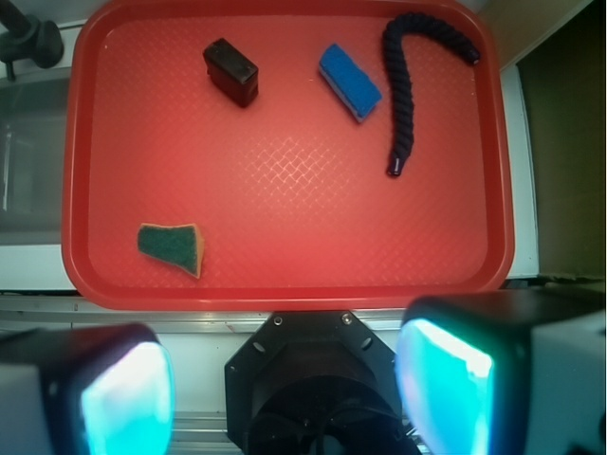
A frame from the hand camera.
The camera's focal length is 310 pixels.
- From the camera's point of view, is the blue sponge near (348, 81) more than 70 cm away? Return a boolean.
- False
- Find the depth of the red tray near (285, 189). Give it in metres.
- ~0.287 m
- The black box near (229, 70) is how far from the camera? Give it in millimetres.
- ~251 mm
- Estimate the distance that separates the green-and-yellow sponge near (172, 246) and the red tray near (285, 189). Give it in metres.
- ~0.112 m
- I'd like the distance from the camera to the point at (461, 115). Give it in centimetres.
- ~29.6 cm
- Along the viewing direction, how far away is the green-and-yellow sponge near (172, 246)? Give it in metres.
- ~0.267 m
